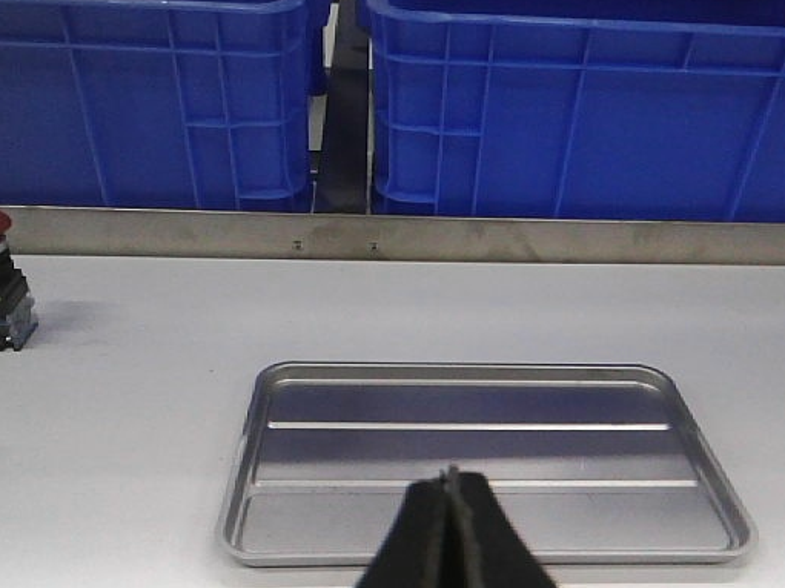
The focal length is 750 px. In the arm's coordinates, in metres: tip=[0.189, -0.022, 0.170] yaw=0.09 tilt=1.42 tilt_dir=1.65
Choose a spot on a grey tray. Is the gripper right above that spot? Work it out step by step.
Grey tray: at (595, 456)
Going straight down, the gripper lands: below the picture
Offset right in the picture ≈ 0.079 m
Offset up in the picture ≈ 0.220 m
Picture right, in the arm's axes = (cos(yaw), sin(yaw)) = (cos(0.09), sin(0.09)) = (0.996, 0.090)
Picture up, in the arm's axes = (-sin(yaw), cos(yaw)) = (-0.090, 0.996)
Move = offset right * picture right + offset up * picture up = 0.079 * (0.996, 0.090) + 0.220 * (-0.090, 0.996) = (0.059, 0.226) m
Goal = tip + move = (0.189, -0.022) + (0.059, 0.226) = (0.248, 0.204) m
Length of the move = sqrt(0.059^2 + 0.226^2) = 0.234 m
Lined up (within 0.02 m)? 0.234 >= 0.02, so no
